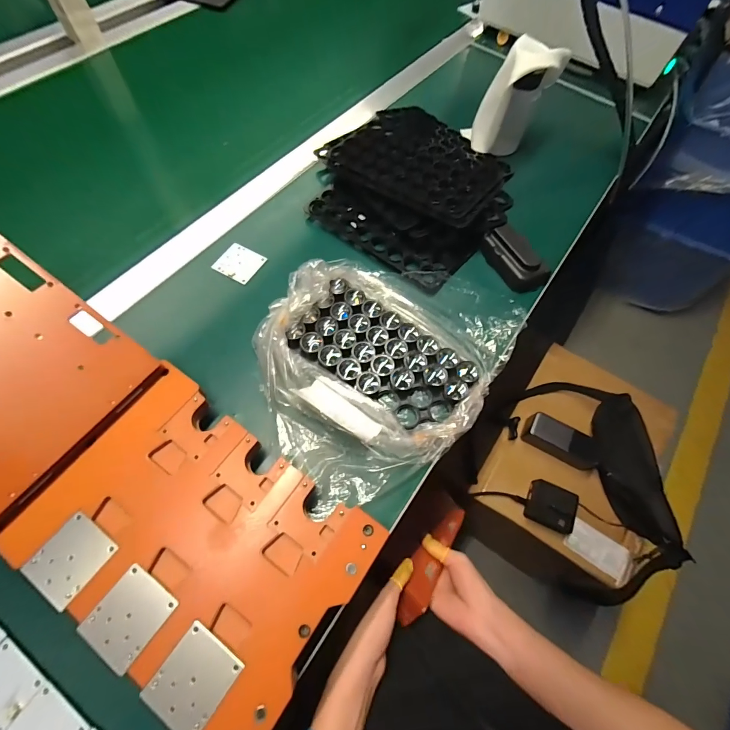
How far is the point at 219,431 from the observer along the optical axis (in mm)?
296

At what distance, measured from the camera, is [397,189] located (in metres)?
0.405

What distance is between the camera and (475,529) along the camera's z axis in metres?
0.996

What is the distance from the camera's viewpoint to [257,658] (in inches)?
9.25

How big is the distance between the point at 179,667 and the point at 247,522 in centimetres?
9.0

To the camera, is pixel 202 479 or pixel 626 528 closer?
pixel 202 479

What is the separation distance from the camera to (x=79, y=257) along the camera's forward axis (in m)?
0.736

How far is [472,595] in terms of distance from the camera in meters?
0.424

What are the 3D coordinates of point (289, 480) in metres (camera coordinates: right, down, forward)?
(-0.060, 0.092, 0.282)

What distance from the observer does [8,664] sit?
244 millimetres

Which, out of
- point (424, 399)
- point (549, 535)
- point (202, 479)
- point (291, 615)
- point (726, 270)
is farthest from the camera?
point (726, 270)

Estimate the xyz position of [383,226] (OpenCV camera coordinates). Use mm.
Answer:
(23, -169, 433)

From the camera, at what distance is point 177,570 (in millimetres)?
256

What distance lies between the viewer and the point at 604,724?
31.4cm

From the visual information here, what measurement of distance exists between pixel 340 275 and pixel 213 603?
1.004ft

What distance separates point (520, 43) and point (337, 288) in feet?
1.246

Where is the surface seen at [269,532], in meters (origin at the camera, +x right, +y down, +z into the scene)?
(-0.072, 0.126, 0.268)

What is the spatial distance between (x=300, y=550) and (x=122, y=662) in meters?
0.124

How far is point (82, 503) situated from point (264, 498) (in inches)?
5.24

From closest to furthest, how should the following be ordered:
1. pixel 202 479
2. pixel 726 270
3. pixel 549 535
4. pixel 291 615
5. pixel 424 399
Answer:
pixel 291 615 → pixel 202 479 → pixel 424 399 → pixel 549 535 → pixel 726 270

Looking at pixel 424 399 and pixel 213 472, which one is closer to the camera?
pixel 213 472

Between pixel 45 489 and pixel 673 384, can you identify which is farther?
pixel 673 384

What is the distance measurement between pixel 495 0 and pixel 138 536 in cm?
91.8
